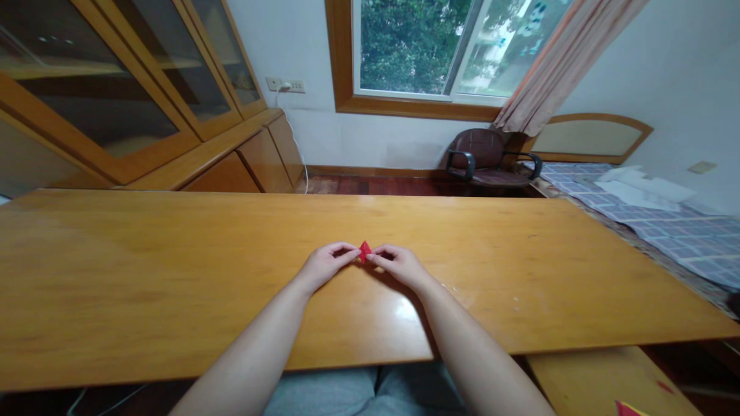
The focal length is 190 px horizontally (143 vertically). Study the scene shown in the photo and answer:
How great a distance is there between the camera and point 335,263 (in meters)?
0.350

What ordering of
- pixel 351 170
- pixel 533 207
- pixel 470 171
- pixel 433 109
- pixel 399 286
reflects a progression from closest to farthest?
pixel 399 286 → pixel 533 207 → pixel 470 171 → pixel 433 109 → pixel 351 170

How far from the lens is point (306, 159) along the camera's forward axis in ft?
5.888

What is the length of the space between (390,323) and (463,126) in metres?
1.926

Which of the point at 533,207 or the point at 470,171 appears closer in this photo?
the point at 533,207

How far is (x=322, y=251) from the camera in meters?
0.364

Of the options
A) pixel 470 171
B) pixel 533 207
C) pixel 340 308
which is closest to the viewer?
pixel 340 308

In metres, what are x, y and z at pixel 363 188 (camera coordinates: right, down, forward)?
(-0.060, -0.251, 1.839)

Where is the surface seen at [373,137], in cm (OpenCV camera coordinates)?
(3.7, -83.1, 170.2)

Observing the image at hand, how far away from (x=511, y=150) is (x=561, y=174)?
1.489 ft

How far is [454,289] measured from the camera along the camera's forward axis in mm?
378

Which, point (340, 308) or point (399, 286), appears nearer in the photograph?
point (340, 308)

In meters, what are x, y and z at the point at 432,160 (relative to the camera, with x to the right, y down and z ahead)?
(0.636, -0.641, 1.892)

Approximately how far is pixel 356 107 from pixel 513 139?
1.319 meters

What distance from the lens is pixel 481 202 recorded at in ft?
2.053

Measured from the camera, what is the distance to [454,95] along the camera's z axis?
1364mm

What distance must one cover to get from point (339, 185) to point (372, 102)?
0.922 m

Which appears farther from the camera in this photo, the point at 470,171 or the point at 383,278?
the point at 470,171

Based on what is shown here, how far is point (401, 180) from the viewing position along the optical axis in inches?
77.81

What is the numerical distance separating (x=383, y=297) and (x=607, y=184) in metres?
1.995

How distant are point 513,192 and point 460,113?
45.04 inches

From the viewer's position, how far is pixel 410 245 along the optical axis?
46.7 cm

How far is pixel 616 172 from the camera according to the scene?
1413 millimetres
